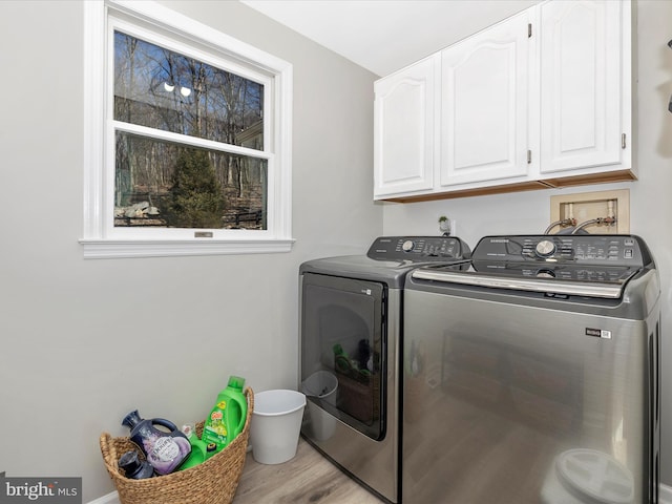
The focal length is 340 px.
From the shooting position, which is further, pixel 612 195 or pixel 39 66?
pixel 612 195

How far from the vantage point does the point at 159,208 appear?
5.35ft

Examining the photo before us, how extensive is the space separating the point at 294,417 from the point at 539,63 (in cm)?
204

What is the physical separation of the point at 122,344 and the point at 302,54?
1863mm

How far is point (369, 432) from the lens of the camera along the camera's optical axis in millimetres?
1530

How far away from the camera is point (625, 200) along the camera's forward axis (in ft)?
5.23

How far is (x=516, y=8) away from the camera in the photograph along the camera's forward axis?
5.77 feet

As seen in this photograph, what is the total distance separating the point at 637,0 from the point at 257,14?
1.83m

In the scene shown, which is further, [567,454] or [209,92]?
[209,92]

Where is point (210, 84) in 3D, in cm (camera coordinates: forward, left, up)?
(181, 67, 89)

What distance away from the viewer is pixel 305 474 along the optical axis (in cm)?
166

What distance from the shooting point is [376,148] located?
2260 mm

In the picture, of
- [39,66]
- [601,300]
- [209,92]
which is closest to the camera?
[601,300]

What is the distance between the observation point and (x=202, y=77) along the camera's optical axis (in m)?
1.77

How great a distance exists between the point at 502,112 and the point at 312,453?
2.00 meters

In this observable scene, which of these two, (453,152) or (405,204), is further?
(405,204)

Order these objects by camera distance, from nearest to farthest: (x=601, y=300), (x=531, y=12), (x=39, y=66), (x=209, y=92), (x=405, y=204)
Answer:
1. (x=601, y=300)
2. (x=39, y=66)
3. (x=531, y=12)
4. (x=209, y=92)
5. (x=405, y=204)

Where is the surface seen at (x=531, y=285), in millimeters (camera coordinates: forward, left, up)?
(1069, -619, -104)

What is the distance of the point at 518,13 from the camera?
160 centimetres

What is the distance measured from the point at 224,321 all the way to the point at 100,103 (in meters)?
1.11

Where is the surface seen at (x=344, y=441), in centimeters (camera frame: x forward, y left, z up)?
(165, -4, -93)

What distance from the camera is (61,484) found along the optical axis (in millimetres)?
1305

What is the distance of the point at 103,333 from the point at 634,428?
1830 mm
